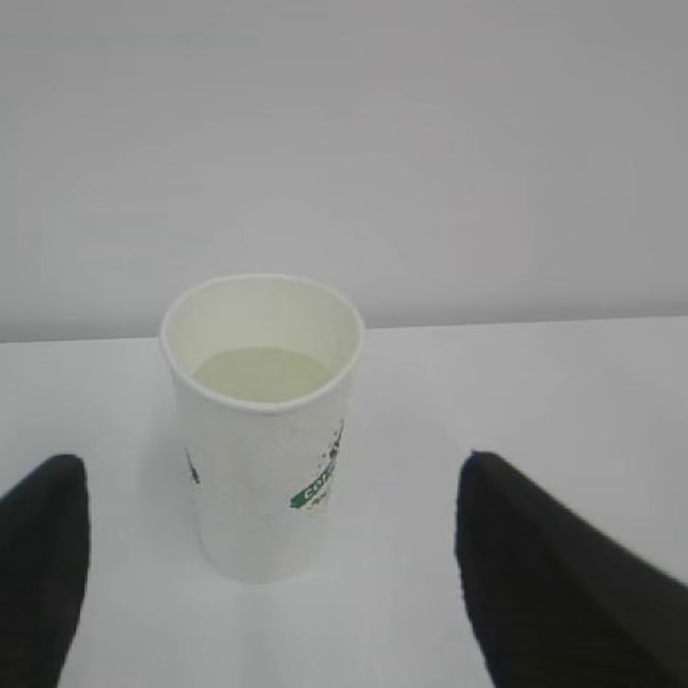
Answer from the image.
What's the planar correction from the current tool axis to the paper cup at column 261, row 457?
2 mm to the left, 63 mm down
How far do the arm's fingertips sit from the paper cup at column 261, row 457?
131 mm
